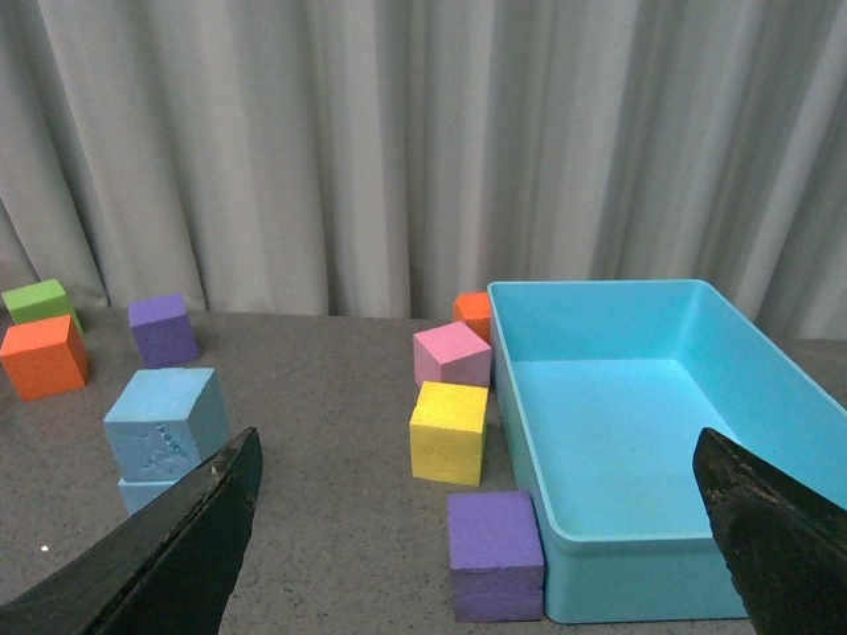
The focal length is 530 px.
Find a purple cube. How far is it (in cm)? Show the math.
Pixel: (495, 545)
Edges: (451, 559), (542, 554)
Size in the image = √((542 - 451)² + (559 - 554)²) = 91 px
True size ≈ 5.7 cm
Depth = focal length × true size / size in the image = 530 × 5.7 / 91 = 33.2 cm
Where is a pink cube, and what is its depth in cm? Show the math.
Pixel: (451, 356)
Edges: (414, 353), (491, 354)
Size in the image = √((491 - 414)² + (354 - 353)²) = 77 px
True size ≈ 7.8 cm
Depth = focal length × true size / size in the image = 530 × 7.8 / 77 = 53.7 cm
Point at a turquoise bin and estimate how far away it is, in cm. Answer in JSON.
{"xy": [616, 371], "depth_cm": 59.6}
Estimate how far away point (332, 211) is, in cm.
67.3
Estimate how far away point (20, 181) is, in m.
0.630
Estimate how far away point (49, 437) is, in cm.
50.9
